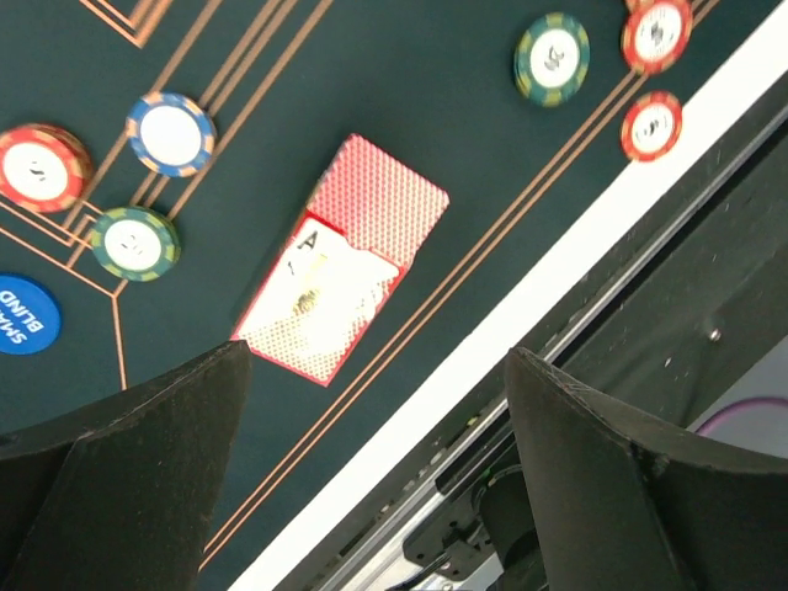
Side to side, the width of the red playing-card box at pixel (x=371, y=214) is about six centimetres.
End to end, the red playing-card box at pixel (x=371, y=214) spans about thirteen centimetres.
